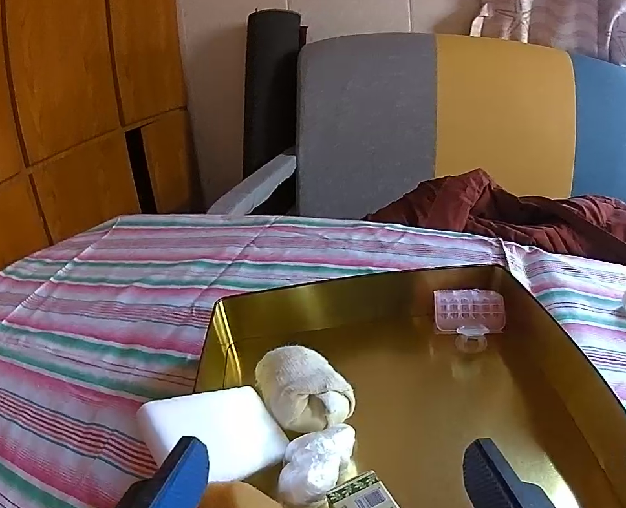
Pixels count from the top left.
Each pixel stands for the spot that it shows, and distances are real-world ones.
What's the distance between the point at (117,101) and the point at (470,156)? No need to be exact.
999 millimeters
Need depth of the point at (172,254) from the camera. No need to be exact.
567 millimeters
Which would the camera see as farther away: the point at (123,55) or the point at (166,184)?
the point at (166,184)
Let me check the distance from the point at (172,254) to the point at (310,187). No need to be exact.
613 millimeters
